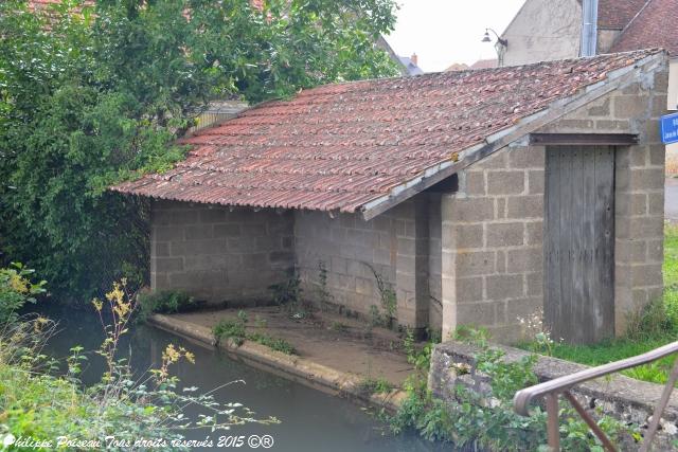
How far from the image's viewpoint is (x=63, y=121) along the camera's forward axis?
1252 cm

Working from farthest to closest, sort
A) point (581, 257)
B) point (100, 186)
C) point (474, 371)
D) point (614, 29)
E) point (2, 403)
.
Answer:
point (614, 29) > point (100, 186) > point (581, 257) > point (474, 371) > point (2, 403)

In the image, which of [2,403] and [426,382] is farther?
[426,382]

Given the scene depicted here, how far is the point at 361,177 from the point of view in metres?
8.62

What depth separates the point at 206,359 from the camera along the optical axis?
10.5m

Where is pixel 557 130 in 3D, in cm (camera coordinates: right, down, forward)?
(202, -88, 845)

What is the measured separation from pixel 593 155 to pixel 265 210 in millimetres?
5630

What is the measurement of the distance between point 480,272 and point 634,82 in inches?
94.1

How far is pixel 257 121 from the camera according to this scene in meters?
13.1

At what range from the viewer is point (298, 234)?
1342cm

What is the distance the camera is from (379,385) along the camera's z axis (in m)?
8.56

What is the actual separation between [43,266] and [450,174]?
7.63m

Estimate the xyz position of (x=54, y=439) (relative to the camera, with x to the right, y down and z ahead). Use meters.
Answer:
(-1.54, 1.16, 4.94)

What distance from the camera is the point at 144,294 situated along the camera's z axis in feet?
42.1

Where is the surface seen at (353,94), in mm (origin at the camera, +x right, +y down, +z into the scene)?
(193, -1769, 12320)

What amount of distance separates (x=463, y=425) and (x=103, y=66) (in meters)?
8.17

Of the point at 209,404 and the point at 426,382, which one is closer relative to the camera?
the point at 209,404

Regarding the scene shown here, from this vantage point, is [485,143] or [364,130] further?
[364,130]

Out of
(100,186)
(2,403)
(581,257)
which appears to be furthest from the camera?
(100,186)

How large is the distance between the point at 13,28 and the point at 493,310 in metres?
8.55

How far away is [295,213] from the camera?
44.3 ft

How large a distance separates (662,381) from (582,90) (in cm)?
281

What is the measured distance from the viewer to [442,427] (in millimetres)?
7426
